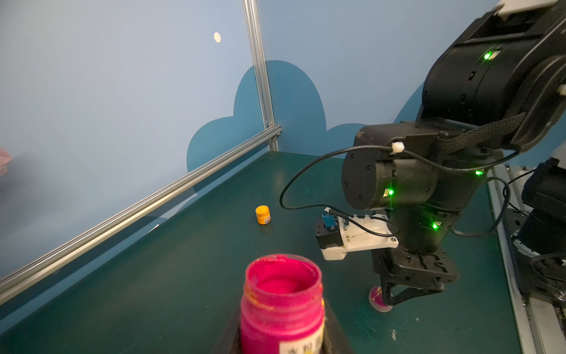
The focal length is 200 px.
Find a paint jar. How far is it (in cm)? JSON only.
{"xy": [272, 332], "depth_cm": 6.1}
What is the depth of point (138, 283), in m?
0.39
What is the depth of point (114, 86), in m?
0.44
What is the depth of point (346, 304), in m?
0.31
